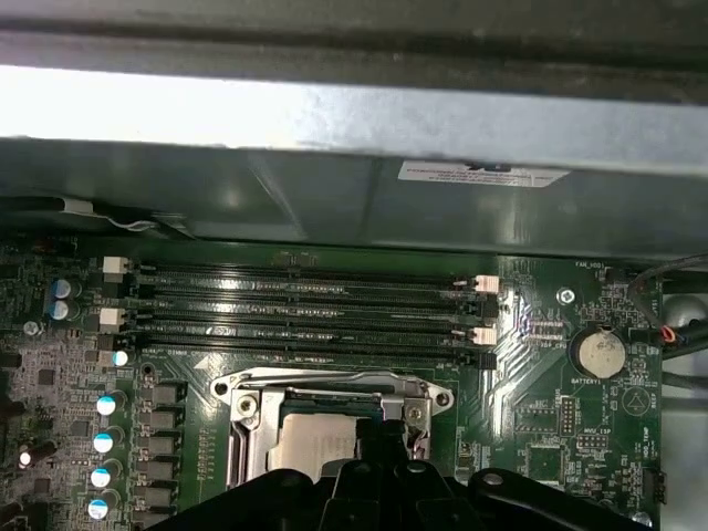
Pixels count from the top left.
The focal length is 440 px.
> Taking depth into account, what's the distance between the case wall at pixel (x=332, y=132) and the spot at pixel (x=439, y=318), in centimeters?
Best guess: 15.3 cm.
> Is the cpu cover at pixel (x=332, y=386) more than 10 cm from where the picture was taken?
Yes
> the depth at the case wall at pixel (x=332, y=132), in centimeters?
About 4.1 cm from the camera.
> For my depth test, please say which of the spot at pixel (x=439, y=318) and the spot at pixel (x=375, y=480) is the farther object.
The spot at pixel (x=439, y=318), by depth.
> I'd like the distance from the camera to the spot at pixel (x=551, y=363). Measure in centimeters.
Roughly 18.9 cm from the viewpoint.
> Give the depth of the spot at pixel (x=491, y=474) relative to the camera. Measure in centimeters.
Estimated at 11.1 cm.
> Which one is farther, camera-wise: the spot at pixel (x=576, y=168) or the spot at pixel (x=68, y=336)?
Probably the spot at pixel (x=68, y=336).
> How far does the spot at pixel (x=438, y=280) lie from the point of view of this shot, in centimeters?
The spot at pixel (x=438, y=280) sits about 18.7 cm away.
